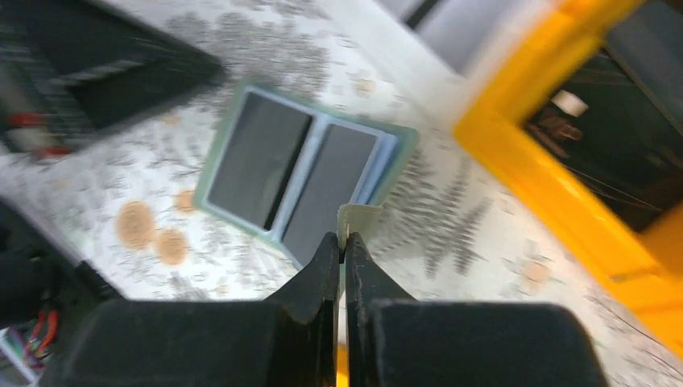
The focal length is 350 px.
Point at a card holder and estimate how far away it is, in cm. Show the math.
Location: (304, 161)
Edge pixels: (275, 246), (328, 108)
Apparent size = √((328 - 275)² + (246 - 108)²) = 148 px
Real size ≈ 10.3 cm
Distance = focal length · real size / apparent size = 350 · 10.3 / 148 = 24.4 cm
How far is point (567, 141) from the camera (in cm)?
18.9
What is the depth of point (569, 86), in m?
0.19
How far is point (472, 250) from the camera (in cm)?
21.1
